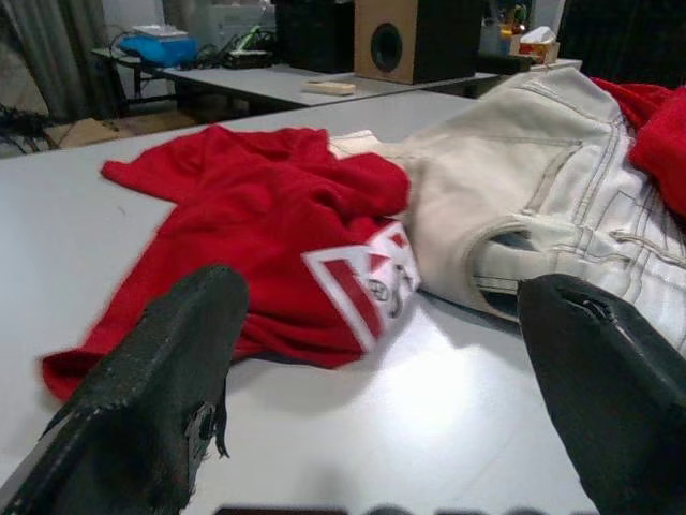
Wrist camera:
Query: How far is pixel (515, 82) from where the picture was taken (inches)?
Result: 18.9 inches or so.
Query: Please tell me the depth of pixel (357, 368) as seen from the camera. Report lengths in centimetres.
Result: It's about 24.1 centimetres away.
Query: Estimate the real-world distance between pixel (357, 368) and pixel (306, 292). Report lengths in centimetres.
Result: Roughly 5.2 centimetres.
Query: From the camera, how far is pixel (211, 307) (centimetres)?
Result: I'd estimate 8.1 centimetres.
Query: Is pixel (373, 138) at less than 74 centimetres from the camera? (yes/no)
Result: Yes.
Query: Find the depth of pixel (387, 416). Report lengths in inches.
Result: It's 8.5 inches away.
